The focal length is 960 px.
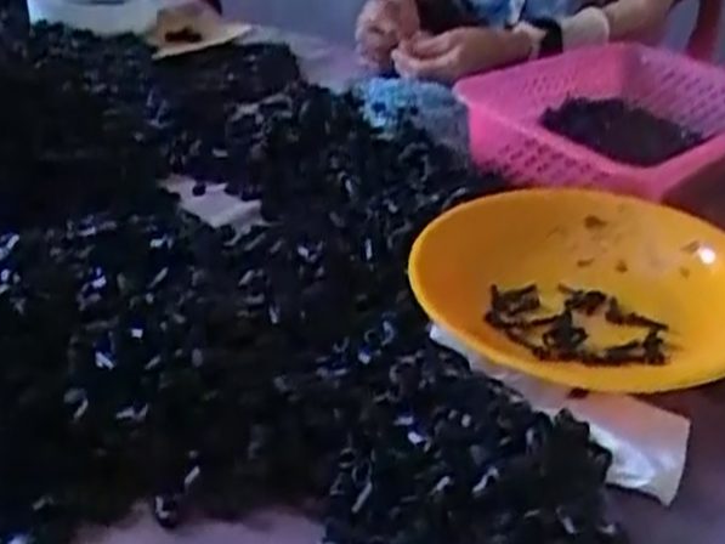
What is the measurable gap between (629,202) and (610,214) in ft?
0.07

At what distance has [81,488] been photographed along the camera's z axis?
51.1 cm

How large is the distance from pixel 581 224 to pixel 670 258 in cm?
7.3

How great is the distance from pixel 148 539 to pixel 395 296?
0.871 feet

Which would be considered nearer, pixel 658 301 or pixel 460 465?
pixel 460 465

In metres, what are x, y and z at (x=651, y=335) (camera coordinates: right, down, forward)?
(0.198, 0.044, 0.659)

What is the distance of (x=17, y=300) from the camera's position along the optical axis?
1.861 ft

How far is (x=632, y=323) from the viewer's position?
67.9 centimetres

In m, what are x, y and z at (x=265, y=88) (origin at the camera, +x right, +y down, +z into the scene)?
(-0.109, -0.207, 1.086)

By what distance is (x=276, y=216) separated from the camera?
81.3 centimetres

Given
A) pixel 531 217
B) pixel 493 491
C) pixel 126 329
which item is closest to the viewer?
pixel 493 491

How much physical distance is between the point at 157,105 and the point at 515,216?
0.42m

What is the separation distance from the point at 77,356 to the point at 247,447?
109mm

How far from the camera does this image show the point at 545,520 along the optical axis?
487mm

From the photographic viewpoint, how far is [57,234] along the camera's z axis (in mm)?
670

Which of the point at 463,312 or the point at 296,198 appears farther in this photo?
the point at 296,198

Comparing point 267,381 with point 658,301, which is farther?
point 658,301

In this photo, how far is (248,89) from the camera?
1087mm

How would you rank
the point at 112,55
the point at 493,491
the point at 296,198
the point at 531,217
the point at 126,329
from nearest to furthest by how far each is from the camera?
1. the point at 493,491
2. the point at 126,329
3. the point at 531,217
4. the point at 296,198
5. the point at 112,55

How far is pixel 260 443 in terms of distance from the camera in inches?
20.89

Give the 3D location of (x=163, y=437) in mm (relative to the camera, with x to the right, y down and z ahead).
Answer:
(-109, 91, 529)

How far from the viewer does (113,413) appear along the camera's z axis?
52.6 centimetres

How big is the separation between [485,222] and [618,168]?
138 millimetres
